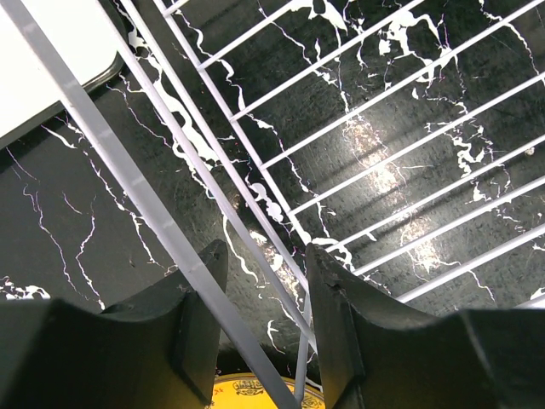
How far in the gripper's pointing direction does the whiteboard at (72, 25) lie beyond the fingertips (inches)? Approximately 3.6 inches.
The gripper tips — how far from the yellow round plate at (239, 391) (inches)? 5.5 inches in a straight line.
Is the closest approach of the TCP's axis to the whiteboard within 2 inches? True or false? False.
